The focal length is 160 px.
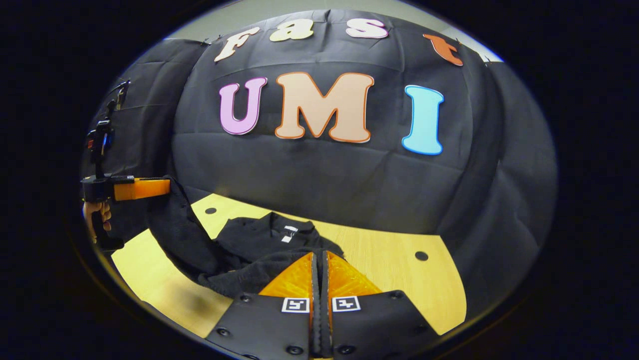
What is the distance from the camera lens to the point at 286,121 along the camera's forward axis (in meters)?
0.56

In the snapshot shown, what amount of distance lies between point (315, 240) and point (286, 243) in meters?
0.09

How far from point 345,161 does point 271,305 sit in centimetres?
56.8

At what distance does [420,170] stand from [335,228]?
0.40 meters

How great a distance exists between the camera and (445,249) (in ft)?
1.50

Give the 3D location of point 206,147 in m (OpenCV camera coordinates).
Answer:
(-0.551, -0.277, 0.674)

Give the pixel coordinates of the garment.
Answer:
(184, 235)

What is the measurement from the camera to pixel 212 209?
61.6 cm

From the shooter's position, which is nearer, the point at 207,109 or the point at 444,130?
the point at 444,130

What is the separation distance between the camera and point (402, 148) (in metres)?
0.51

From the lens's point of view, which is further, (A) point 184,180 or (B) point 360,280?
(A) point 184,180

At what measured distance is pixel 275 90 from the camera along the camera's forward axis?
0.52 meters

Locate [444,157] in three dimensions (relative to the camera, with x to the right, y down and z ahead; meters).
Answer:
(0.492, -0.164, 0.469)

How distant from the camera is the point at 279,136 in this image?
0.59m

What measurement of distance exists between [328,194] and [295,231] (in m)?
0.21

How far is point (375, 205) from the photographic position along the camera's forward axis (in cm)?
60.7

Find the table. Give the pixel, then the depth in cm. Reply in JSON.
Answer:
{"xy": [389, 260], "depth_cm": 43.3}

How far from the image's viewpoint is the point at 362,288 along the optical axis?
0.264ft

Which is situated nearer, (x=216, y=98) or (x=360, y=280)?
(x=360, y=280)
